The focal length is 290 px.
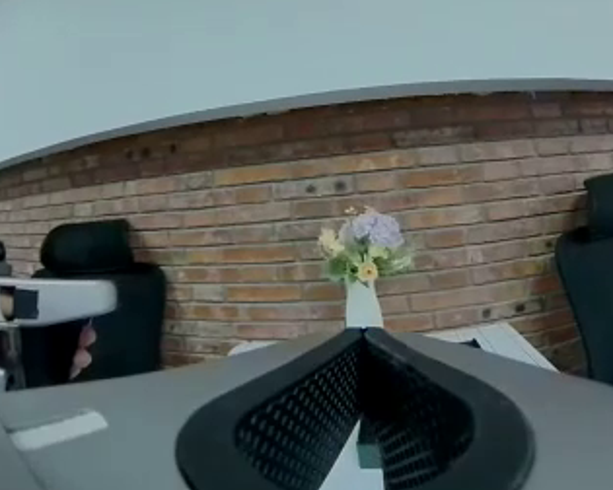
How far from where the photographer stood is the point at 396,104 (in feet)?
2.396

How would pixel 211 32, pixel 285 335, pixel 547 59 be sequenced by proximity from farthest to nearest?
pixel 285 335
pixel 211 32
pixel 547 59

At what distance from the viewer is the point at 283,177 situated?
2.738 feet

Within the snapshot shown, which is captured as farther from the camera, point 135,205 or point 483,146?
point 135,205

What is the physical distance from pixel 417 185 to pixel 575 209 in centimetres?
50.5

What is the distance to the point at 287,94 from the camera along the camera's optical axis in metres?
0.663

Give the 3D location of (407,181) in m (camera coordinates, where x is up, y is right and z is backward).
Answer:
(0.170, 0.275, -0.757)

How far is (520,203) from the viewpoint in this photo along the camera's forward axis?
0.691 metres

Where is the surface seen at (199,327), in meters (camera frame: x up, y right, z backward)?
(-0.271, -0.348, -0.965)

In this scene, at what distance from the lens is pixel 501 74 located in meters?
0.537

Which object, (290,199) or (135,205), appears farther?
(135,205)

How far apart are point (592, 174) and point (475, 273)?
496 millimetres

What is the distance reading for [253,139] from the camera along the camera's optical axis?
0.838 meters

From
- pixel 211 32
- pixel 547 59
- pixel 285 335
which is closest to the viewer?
pixel 547 59

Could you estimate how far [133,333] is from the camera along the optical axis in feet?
2.961

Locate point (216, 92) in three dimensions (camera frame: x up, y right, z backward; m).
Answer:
(0.387, -0.247, -0.703)

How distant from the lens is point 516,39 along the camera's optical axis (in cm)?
50.9

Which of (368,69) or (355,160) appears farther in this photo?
(355,160)

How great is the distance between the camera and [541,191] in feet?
2.200

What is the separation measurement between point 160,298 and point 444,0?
1203 mm

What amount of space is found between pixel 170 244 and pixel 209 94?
19.30 inches

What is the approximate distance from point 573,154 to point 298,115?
0.848m

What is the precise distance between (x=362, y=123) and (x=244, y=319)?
0.683 meters
